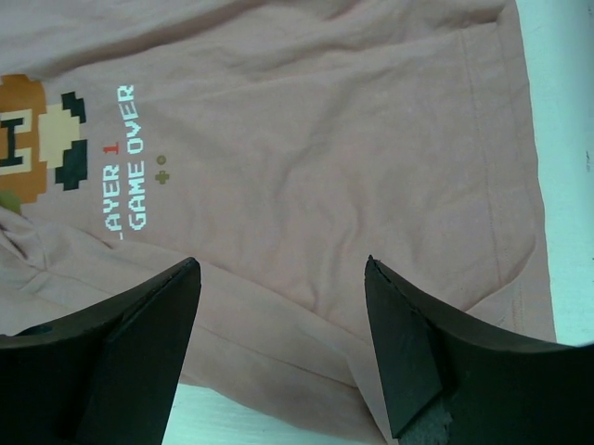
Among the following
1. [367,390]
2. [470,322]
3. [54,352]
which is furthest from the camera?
[367,390]

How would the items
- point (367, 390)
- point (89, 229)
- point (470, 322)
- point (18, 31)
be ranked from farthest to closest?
point (18, 31)
point (89, 229)
point (367, 390)
point (470, 322)

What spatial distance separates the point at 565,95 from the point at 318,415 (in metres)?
0.29

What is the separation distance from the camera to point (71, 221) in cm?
27.7

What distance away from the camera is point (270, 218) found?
0.26 meters

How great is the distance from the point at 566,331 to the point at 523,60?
196 mm

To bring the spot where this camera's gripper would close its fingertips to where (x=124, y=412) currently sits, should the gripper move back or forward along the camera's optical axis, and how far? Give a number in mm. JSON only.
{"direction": "back", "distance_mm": 64}

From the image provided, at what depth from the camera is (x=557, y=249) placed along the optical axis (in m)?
0.24

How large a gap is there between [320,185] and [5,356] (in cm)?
22.6

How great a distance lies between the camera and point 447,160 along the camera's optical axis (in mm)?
260

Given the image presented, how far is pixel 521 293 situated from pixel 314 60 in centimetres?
22.4

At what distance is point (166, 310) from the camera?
111 millimetres

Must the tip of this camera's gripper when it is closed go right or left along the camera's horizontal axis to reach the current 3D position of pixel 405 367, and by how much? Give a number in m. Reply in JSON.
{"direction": "right", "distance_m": 0.035}

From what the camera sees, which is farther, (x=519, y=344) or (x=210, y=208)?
(x=210, y=208)

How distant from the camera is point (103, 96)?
0.29 metres

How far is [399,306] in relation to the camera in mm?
101

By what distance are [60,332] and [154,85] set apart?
0.26m

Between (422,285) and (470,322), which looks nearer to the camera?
(470,322)

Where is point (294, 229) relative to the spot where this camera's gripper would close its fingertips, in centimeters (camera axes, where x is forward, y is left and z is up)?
(11.0, -0.4, 1.6)

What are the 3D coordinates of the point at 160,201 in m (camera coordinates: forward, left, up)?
(0.273, 0.103, 0.020)

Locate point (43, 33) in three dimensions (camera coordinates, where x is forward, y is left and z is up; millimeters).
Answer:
(302, 213, 163)

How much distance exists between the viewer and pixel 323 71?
0.911 feet

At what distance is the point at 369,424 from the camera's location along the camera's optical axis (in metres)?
0.23

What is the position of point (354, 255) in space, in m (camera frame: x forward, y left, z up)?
(0.253, -0.039, -0.019)

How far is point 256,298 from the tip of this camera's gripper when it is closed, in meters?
0.11

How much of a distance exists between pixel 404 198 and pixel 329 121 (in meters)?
0.08

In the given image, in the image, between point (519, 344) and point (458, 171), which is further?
point (458, 171)
